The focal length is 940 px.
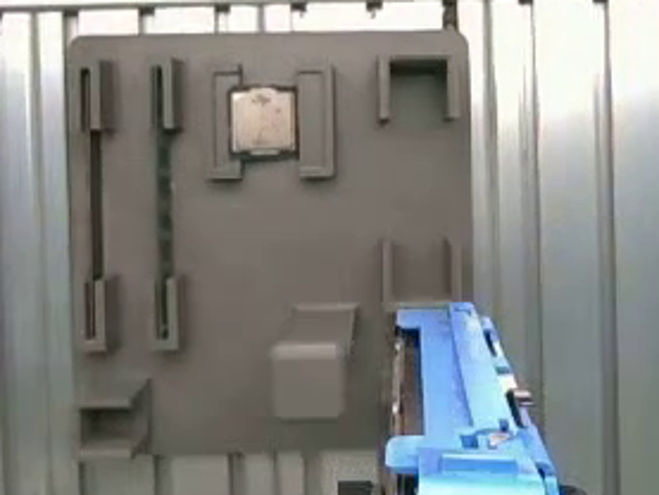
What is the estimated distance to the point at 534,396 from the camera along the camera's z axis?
0.503 m

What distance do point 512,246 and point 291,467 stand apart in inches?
6.52

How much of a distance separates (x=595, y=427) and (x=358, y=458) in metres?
0.128

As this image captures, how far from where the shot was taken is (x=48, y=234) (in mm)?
512

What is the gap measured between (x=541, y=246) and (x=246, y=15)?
0.647 ft

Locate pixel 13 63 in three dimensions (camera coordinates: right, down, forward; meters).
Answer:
(-0.166, -0.097, 0.503)

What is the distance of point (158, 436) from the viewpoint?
51.0 cm

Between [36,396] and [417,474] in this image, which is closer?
[417,474]

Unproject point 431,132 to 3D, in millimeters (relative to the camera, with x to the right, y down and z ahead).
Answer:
(54, -60, 485)

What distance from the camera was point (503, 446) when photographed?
0.148 metres

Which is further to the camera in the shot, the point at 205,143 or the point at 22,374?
the point at 22,374

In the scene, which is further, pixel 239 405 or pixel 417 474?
pixel 239 405

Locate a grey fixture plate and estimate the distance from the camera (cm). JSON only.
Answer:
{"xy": [274, 246], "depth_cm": 49.4}

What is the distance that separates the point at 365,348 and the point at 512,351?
0.078 m

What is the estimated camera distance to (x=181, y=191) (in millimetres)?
493

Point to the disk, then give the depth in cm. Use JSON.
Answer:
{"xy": [457, 412], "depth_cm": 16.8}

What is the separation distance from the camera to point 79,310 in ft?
1.588

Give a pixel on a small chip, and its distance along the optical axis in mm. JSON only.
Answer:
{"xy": [265, 124], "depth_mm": 478}

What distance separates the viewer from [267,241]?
1.619ft

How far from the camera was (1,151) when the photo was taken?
0.509m
